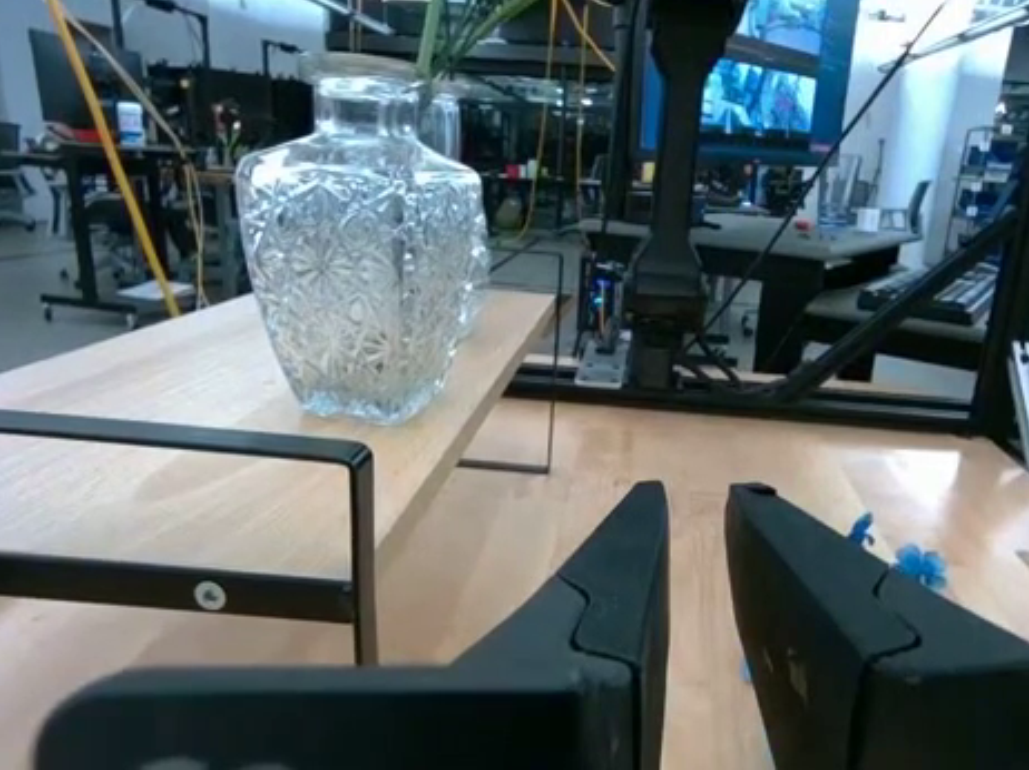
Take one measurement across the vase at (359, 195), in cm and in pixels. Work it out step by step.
Physical size ≈ 13.6 cm
Edges: (344, 54), (385, 421)
Apparent size = √((385 - 344)² + (421 - 54)²) = 369 px
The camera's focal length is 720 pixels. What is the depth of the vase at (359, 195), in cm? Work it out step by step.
Depth = focal length × physical size / apparent size = 720 × 13.6 / 369 = 26.5 cm
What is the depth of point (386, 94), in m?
0.26
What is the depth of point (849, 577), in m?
0.07
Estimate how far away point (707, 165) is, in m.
1.41
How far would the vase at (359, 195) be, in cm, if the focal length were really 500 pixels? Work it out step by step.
Depth = focal length × physical size / apparent size = 500 × 13.6 / 369 = 18.4 cm
